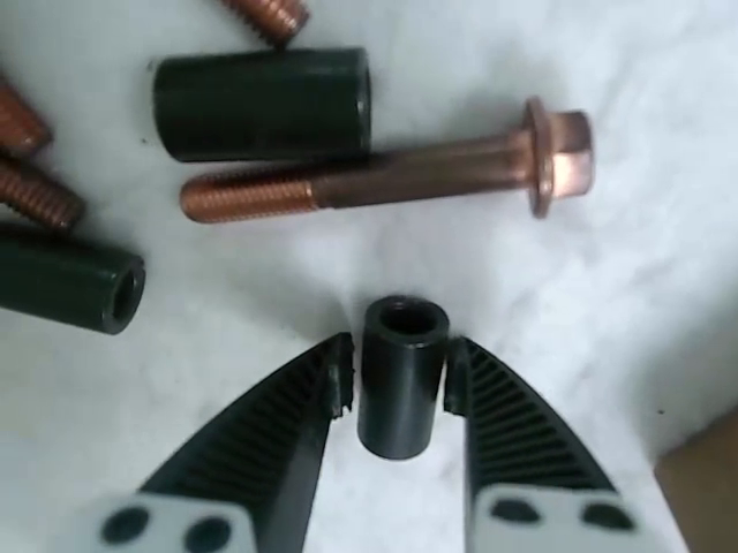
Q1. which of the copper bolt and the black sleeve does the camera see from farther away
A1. the black sleeve

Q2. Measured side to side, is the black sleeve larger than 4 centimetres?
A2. no

